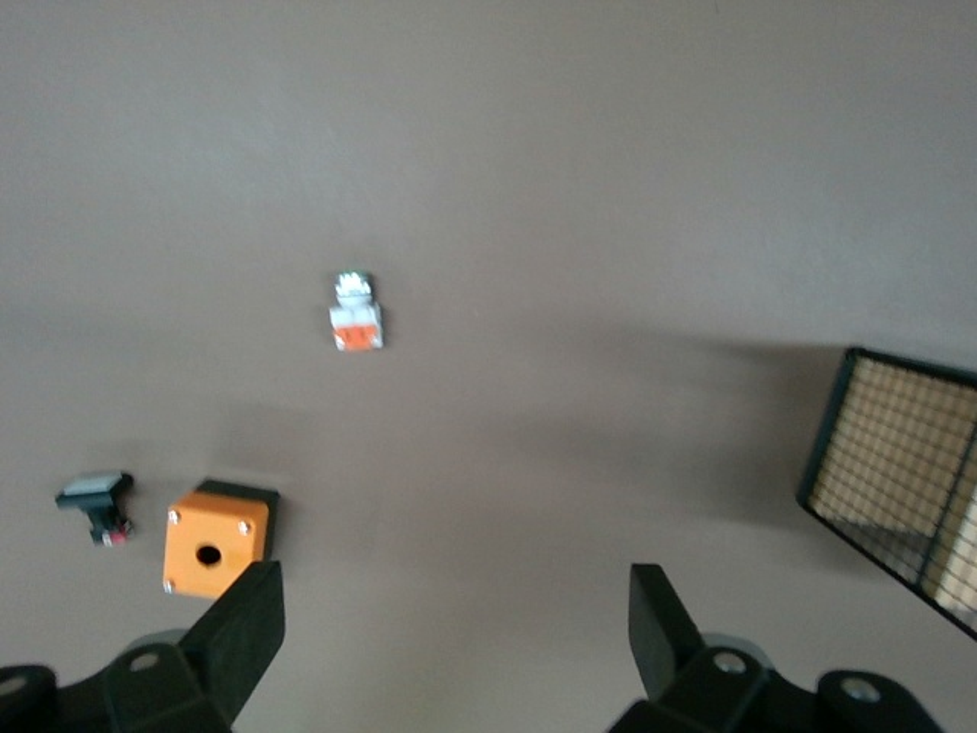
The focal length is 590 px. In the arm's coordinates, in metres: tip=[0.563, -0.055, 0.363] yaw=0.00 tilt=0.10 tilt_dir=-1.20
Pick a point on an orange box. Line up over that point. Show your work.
Orange box: at (222, 526)
Spot straight below the gripper: (466, 368)
Gap right in the picture: about -0.205 m
Gap up in the picture: about -0.117 m
Picture right, in the arm's axes = (cos(yaw), sin(yaw)) = (cos(0.00), sin(0.00)) = (1.000, 0.000)
Picture up, in the arm's axes = (-sin(yaw), cos(yaw)) = (0.000, 1.000)
Move = gap right * picture right + gap up * picture up = -0.205 * (1.000, 0.000) + (-0.117) * (0.000, 1.000) = (-0.205, -0.117) m
New position = tip + move = (0.563, -0.055) + (-0.205, -0.117) = (0.358, -0.172) m
Length of the move = sqrt((-0.205)^2 + (-0.117)^2) = 0.236 m
Lined up before the move (within 0.02 m)? 0.236 >= 0.02, so no
